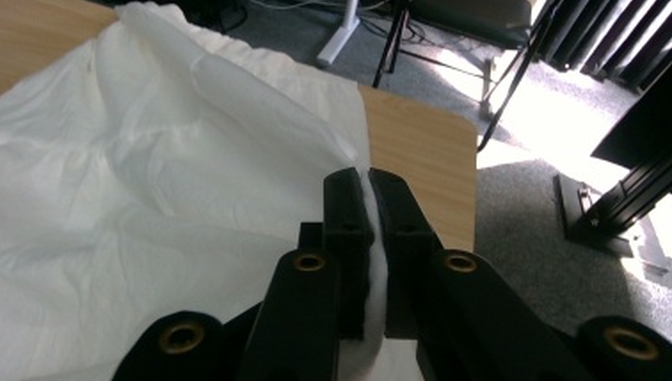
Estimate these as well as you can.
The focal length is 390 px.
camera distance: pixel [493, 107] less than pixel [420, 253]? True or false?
false
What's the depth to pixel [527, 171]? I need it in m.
approx. 1.44 metres
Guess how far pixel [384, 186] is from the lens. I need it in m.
approx. 0.11 metres
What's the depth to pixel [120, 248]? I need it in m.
approx. 0.24 metres
